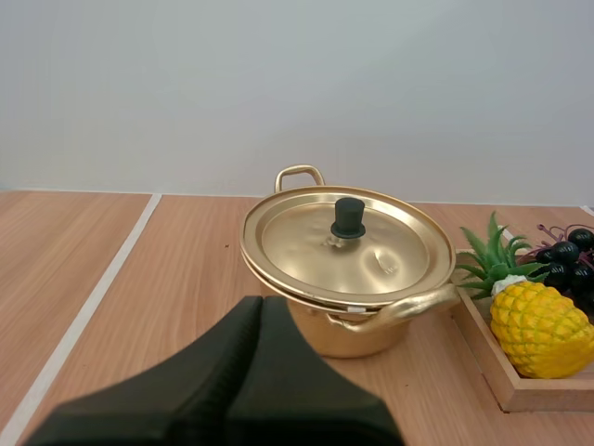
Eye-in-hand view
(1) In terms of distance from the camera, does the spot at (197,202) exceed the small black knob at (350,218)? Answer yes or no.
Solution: Yes.
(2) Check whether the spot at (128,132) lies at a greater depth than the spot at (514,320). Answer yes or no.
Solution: Yes.
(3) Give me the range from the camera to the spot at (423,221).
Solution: Roughly 31.7 centimetres.
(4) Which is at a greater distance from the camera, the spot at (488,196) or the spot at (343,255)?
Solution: The spot at (488,196).
